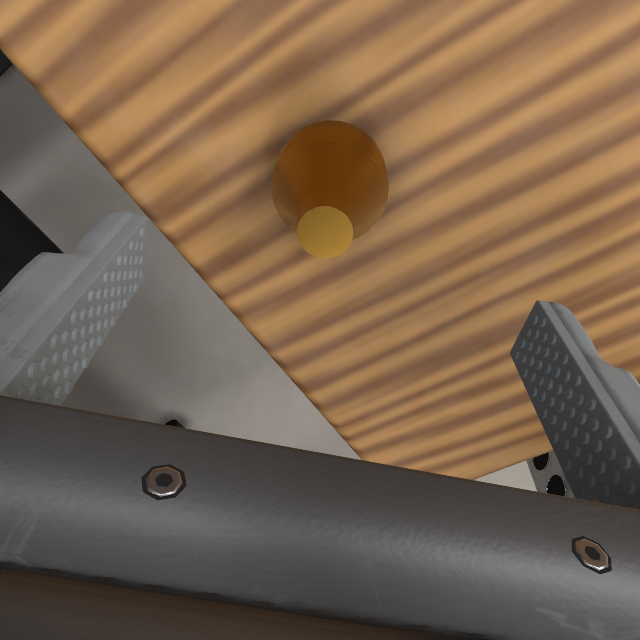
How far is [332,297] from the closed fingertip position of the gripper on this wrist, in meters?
0.34

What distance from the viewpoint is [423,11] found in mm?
363

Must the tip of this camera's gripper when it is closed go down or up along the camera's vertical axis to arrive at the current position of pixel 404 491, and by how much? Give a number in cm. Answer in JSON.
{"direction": "down", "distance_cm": 3.0}

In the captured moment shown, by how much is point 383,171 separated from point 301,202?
0.248ft

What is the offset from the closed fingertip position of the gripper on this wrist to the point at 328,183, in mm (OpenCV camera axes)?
(0, -82, 201)

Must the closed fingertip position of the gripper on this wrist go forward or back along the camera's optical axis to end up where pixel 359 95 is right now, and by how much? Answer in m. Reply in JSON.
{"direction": "forward", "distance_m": 0.242}

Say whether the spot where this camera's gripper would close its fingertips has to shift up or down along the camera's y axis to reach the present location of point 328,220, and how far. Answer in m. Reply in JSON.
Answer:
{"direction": "up", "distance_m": 0.054}

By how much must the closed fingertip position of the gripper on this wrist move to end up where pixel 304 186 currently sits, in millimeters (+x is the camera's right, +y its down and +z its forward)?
(-16, -82, 208)

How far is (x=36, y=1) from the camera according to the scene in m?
0.37

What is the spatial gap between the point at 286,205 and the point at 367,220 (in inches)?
2.37

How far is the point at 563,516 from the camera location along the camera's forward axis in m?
0.07

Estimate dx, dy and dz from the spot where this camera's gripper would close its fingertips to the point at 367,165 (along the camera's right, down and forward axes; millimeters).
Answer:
(28, -101, 224)

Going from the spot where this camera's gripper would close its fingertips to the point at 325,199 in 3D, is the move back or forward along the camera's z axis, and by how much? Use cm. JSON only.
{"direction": "forward", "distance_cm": 18.4}

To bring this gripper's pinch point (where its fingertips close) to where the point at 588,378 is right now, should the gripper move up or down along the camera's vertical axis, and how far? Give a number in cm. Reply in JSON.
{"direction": "down", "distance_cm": 2.2}

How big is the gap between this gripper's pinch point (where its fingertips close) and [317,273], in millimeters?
328

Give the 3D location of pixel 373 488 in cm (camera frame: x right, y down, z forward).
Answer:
(0.6, 2.0, 6.4)

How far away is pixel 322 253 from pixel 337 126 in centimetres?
10.9

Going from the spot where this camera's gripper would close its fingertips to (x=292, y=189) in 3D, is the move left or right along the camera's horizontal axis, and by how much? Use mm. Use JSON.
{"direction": "left", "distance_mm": 25}

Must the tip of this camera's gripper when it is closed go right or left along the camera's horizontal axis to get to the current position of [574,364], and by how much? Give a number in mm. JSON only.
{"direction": "right", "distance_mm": 55}

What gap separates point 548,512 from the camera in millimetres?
67
